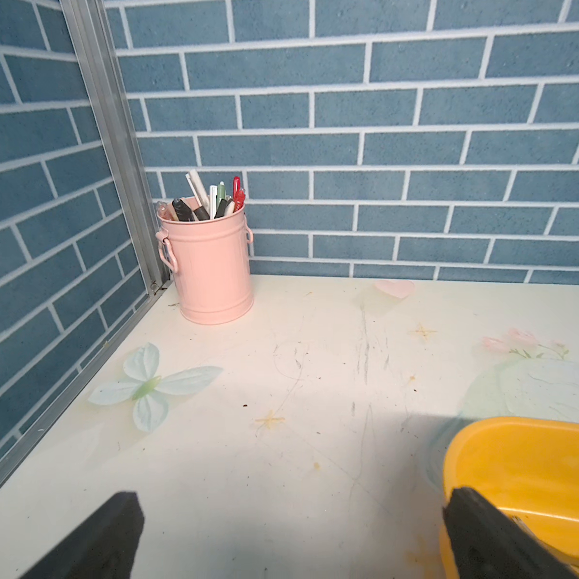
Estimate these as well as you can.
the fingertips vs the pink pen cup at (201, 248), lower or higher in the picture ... lower
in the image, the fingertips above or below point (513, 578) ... above
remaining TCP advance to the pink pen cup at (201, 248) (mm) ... 267
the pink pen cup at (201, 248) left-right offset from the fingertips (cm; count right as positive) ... -9.5
